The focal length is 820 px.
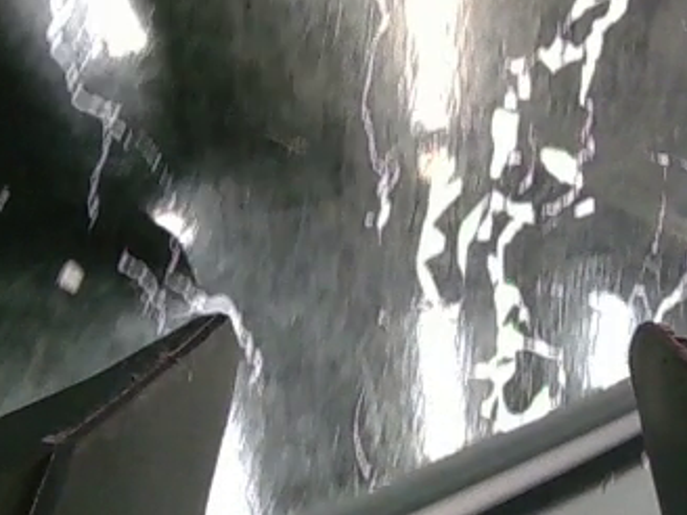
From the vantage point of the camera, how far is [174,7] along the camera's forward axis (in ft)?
0.45

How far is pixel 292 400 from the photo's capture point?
187mm

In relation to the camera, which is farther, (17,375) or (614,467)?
(614,467)

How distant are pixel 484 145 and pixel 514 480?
0.378 ft

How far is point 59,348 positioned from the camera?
0.16m

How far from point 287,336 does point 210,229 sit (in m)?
0.03

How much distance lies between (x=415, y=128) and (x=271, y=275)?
0.04 m

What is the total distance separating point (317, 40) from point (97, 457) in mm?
86

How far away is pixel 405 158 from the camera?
6.71 inches

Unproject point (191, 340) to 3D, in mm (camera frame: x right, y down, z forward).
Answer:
(-24, 13, 137)

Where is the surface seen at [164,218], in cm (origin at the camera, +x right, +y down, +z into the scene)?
(-3.2, -0.7, 15.4)

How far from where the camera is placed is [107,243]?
0.15m

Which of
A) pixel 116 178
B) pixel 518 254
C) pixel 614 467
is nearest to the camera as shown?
pixel 116 178

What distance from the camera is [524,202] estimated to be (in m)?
0.19

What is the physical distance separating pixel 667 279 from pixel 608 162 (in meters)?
0.05

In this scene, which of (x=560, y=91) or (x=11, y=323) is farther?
(x=560, y=91)

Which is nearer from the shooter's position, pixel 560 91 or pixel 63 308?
pixel 63 308

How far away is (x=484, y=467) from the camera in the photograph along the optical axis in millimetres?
232

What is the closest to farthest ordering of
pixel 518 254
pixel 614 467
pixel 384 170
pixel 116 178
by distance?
pixel 116 178 < pixel 384 170 < pixel 518 254 < pixel 614 467

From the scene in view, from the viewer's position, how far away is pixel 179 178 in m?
0.15

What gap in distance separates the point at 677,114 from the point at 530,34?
0.183ft

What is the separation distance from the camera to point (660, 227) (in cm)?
21.7

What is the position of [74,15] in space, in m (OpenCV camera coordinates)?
(-0.042, -0.038, 0.132)
